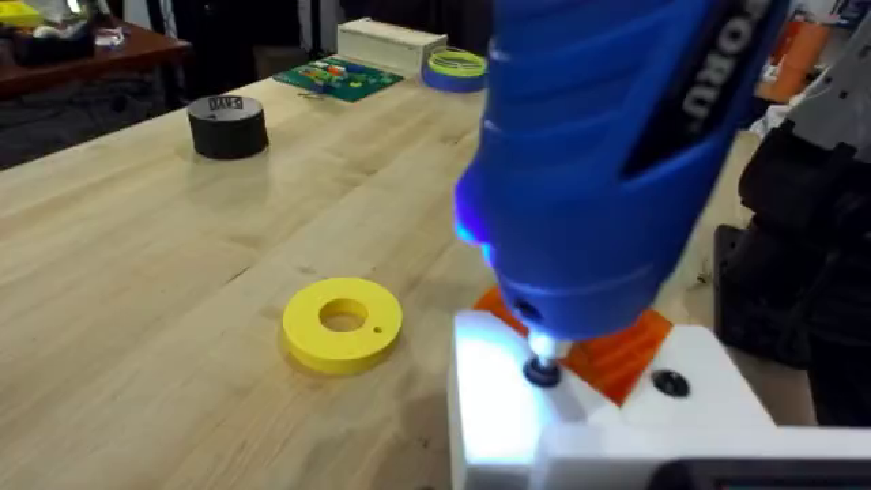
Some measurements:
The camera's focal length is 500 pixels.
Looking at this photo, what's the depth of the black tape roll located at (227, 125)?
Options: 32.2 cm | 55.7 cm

55.7 cm

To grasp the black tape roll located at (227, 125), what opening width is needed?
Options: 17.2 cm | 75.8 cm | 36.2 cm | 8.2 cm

8.2 cm

